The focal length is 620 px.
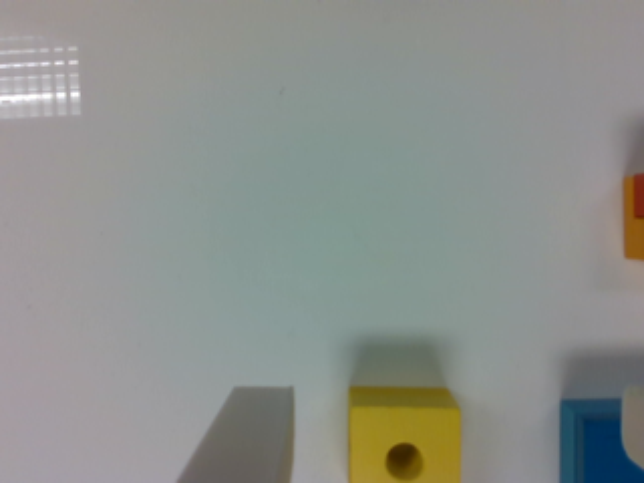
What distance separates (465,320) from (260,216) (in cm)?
11.3

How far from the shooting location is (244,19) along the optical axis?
0.297 meters

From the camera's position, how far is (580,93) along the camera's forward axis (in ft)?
0.972

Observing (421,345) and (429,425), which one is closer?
(429,425)

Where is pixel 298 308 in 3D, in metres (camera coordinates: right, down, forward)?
(-0.012, 0.034, 0.305)

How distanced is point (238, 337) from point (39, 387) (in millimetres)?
102

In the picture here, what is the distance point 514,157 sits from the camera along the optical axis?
299mm

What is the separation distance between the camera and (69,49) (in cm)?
29.9

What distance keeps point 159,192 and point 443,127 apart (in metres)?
0.141

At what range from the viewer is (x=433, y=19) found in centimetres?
29.5

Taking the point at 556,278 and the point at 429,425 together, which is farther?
the point at 556,278

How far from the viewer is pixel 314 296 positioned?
0.999 ft

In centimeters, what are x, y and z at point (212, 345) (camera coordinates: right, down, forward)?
(-5.5, 5.2, 30.7)

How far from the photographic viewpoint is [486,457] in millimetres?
308

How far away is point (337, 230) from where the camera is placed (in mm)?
302

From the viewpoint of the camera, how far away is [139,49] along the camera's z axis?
0.298m

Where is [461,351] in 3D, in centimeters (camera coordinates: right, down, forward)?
(6.8, 5.5, 30.5)

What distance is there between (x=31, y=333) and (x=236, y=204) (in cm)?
12.0

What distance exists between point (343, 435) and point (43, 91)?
22.3 centimetres

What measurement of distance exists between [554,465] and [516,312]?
0.258ft
